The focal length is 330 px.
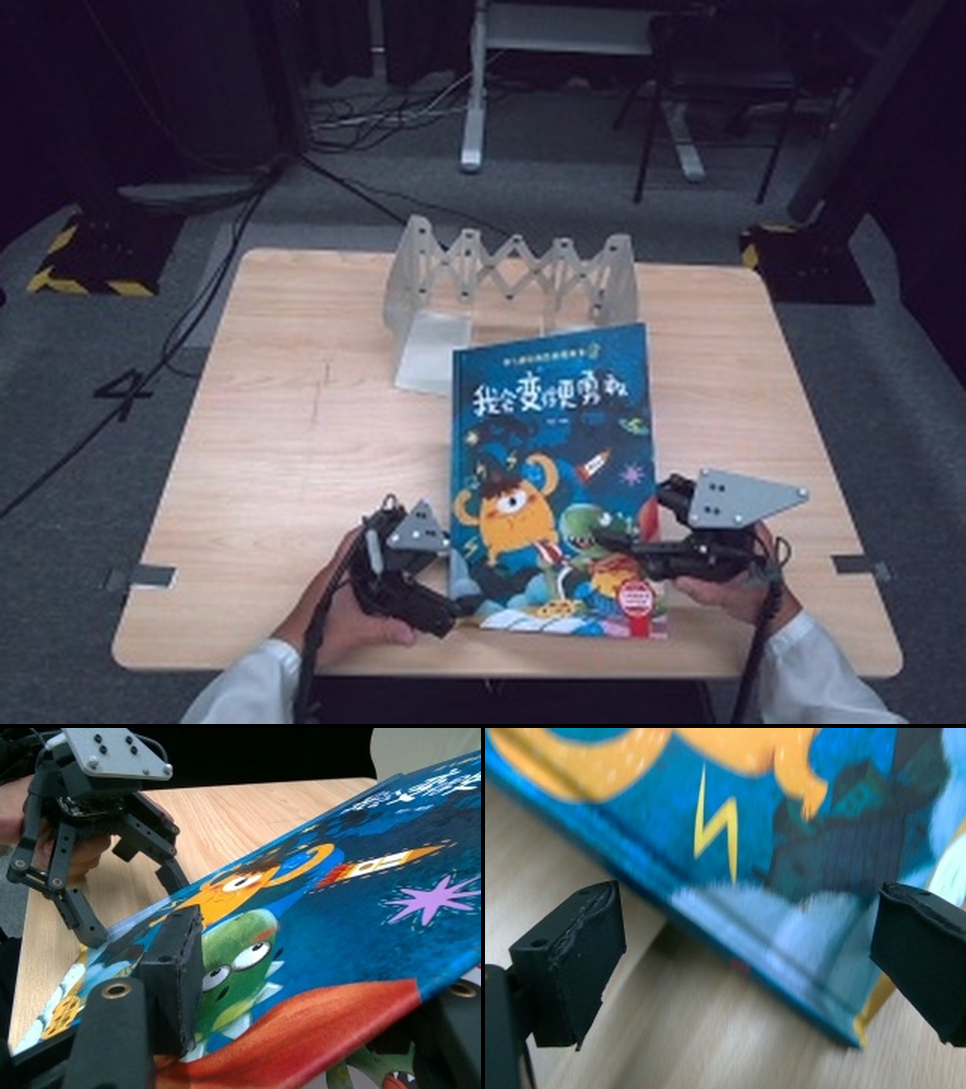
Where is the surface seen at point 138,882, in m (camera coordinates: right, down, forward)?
(-0.100, -0.026, 0.324)

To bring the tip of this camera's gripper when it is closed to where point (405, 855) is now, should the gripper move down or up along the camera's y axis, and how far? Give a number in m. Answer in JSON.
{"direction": "up", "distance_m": 0.025}

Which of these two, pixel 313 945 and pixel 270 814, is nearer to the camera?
pixel 313 945

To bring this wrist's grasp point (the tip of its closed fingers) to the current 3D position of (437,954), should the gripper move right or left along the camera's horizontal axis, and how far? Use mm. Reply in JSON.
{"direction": "right", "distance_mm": 30}

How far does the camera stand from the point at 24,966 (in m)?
0.23

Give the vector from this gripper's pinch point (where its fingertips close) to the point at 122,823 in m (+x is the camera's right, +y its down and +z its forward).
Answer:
(-0.099, -0.072, 0.138)

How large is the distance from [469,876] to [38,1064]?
10.4 cm

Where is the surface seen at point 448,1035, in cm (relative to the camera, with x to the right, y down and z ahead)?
(3.6, 2.2, 5.6)

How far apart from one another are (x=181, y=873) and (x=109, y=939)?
0.283ft

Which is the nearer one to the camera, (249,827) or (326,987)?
(326,987)

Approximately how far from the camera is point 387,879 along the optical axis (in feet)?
0.33

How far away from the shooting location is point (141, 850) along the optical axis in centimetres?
27.1

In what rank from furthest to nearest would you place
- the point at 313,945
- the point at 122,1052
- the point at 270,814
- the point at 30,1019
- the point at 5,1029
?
the point at 270,814, the point at 5,1029, the point at 30,1019, the point at 313,945, the point at 122,1052

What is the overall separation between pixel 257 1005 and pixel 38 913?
0.27m

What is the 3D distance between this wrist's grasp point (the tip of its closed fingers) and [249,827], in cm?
34.9

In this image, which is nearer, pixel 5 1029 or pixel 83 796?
pixel 83 796

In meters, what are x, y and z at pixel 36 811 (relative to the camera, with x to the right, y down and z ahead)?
(-0.125, -0.060, 0.200)

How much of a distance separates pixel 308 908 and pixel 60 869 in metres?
0.16

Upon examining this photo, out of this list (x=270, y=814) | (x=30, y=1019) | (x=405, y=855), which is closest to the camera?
(x=405, y=855)

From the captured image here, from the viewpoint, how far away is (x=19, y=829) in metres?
0.21

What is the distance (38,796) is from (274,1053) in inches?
8.64

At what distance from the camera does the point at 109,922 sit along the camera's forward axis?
0.28 meters

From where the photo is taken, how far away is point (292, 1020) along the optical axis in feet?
0.22

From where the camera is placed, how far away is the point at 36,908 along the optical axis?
28.2 cm

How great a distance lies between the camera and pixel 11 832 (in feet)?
0.70

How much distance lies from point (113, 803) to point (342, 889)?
19.0 cm

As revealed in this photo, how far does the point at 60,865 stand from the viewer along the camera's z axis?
0.20m
